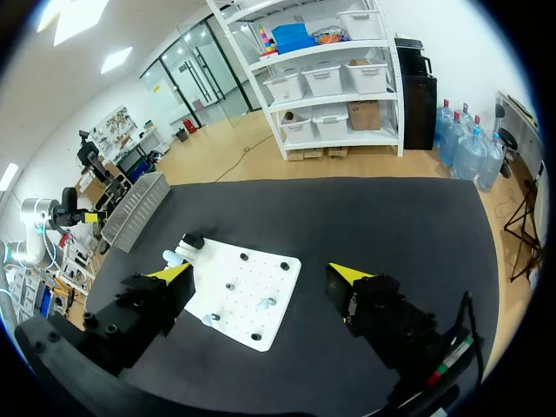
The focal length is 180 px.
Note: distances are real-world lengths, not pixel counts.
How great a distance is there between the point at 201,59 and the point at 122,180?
238.3cm

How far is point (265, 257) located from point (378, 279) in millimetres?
248

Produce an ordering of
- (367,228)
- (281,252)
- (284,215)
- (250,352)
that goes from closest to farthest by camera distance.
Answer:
(250,352) → (367,228) → (281,252) → (284,215)

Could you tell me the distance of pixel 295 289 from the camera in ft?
0.832

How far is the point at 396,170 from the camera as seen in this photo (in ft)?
3.904

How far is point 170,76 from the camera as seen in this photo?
2.958 m

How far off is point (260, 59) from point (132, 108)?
3.705m

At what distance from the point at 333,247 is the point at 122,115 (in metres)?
4.655

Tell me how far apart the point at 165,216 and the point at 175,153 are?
3.546m

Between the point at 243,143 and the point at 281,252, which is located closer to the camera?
the point at 281,252

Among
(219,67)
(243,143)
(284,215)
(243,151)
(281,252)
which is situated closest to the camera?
(281,252)

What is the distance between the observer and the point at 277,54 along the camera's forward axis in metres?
1.079

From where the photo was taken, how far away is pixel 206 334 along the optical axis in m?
0.243

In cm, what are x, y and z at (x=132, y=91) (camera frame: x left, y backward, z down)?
(314.1, -282.2, -260.1)

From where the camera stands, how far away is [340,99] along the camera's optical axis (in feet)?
3.718

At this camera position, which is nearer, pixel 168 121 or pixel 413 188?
pixel 413 188

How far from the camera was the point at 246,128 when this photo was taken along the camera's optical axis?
283.7 cm

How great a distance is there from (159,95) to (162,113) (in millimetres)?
513

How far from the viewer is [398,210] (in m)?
0.264

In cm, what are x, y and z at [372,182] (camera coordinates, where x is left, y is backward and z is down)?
(-21.3, -32.8, -4.0)

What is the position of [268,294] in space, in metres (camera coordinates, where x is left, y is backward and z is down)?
(-0.003, -0.260, 0.141)

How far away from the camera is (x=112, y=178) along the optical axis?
1.740m

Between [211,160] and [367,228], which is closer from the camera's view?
[367,228]
